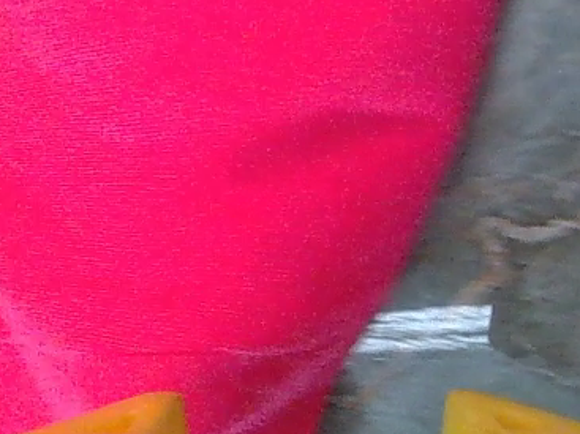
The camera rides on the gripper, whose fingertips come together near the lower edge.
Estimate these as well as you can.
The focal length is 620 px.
- What lateral offset separates the sleeve at [196, 130] from the gripper's fingertips? Report lengths in m. Use a full sentence.
- The sideways correction needed to align the end effector with the sleeve at [196, 130] is 0.022 metres to the left.
- How far past the fingertips, in the pointing direction, is the sleeve at [196, 130]? Report lengths in m. Use a full sentence.
- The approach depth from the fingertips to the sleeve at [196, 130] is about 0.039 metres.
- Looking through the gripper camera, what's the vertical distance between the gripper's aim line and the sleeve at [196, 130]? Report lengths in m. Use a full sentence.
- In the end effector frame, the vertical misalignment between the approach axis and the sleeve at [196, 130] is 0.032 metres up.
